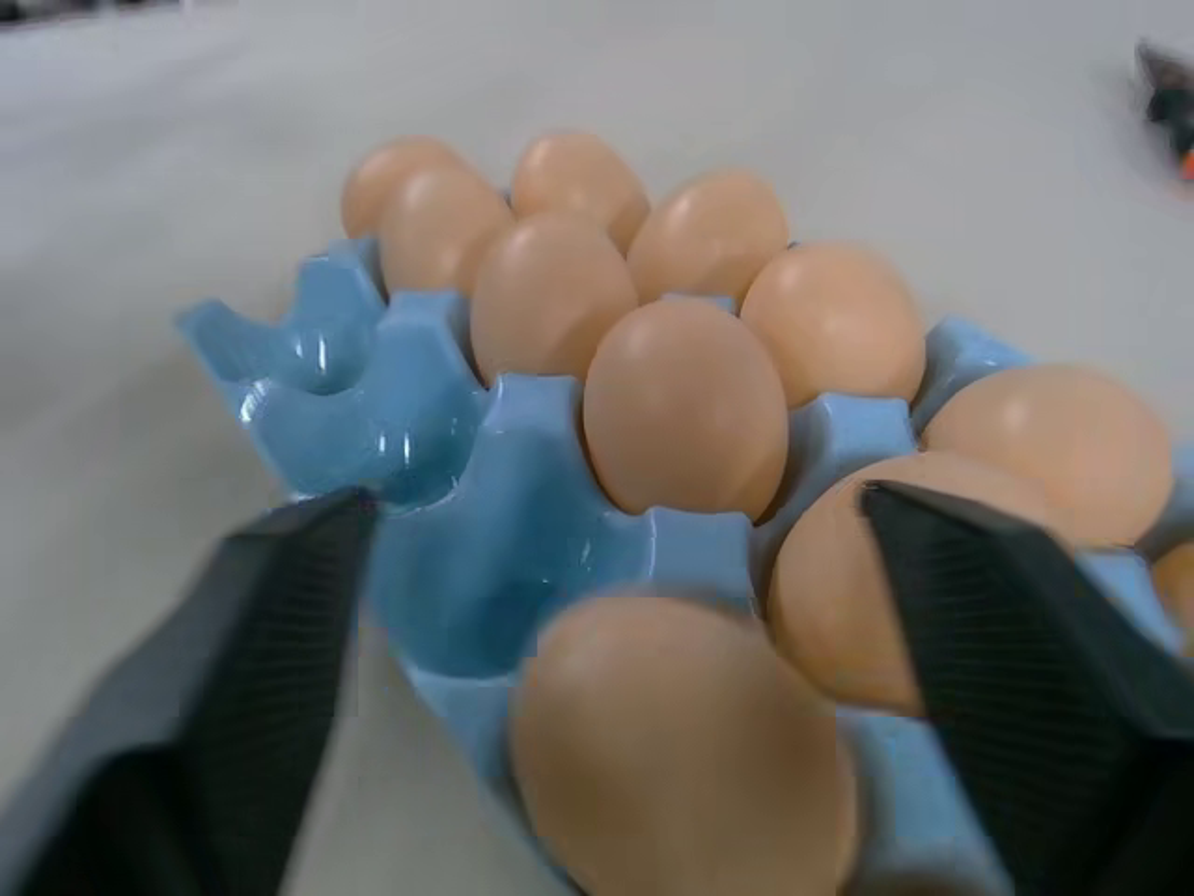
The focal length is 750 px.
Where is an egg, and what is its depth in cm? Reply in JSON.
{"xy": [681, 766], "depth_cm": 9.4}
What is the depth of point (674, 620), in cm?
10.6
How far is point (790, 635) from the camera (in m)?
0.122
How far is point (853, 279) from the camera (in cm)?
16.8
